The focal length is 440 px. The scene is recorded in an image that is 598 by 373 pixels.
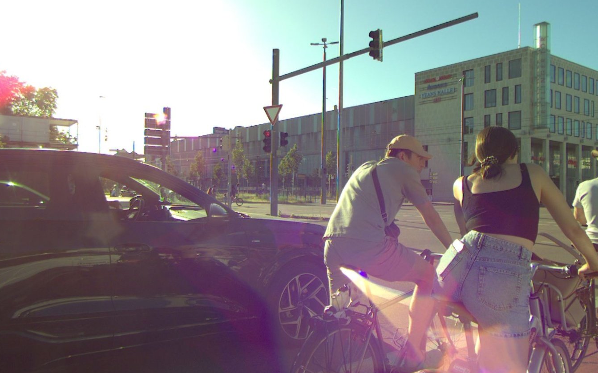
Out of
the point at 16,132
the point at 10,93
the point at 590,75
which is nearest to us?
the point at 16,132

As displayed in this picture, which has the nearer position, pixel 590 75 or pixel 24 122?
pixel 24 122

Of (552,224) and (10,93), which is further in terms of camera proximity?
(10,93)

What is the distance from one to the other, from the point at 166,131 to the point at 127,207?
29304 mm

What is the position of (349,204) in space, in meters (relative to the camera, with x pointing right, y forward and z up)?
(0.28, 2.57, -0.10)

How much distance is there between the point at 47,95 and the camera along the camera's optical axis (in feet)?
198

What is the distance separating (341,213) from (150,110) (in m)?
31.8

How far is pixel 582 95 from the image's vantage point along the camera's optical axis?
245 ft

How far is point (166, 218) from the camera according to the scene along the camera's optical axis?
154 inches

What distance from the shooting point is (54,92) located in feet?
204

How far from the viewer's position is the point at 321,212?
2.71 metres

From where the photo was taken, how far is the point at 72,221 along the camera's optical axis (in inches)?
115

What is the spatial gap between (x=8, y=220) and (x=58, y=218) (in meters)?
0.29

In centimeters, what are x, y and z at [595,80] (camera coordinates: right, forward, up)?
(4859, 7785, 1688)

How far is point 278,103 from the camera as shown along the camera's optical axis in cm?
1612

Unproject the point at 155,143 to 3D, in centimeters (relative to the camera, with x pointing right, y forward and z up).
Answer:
(-1079, 3186, 312)

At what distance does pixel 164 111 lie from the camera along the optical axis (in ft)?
106

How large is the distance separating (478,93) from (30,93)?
66.0m

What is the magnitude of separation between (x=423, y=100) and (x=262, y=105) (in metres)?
63.3

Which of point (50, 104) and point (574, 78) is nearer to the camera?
point (50, 104)

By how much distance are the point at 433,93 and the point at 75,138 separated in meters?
54.6

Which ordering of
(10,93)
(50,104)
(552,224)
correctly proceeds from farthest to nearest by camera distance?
(50,104) → (10,93) → (552,224)

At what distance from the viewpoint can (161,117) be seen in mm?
32206
